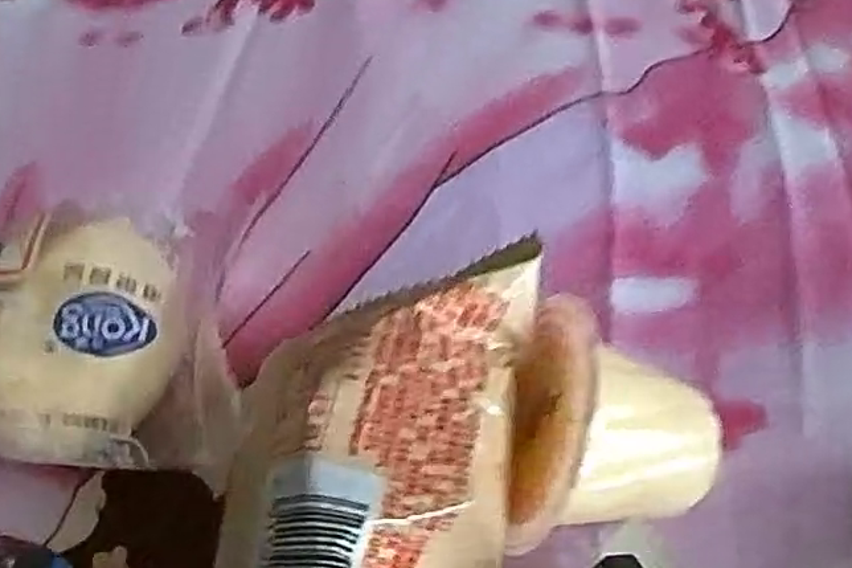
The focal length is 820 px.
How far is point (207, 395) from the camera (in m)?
0.15
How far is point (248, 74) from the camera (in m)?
0.24
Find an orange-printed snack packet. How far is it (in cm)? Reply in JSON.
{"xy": [360, 546], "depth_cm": 11.5}
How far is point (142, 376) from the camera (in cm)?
14.3
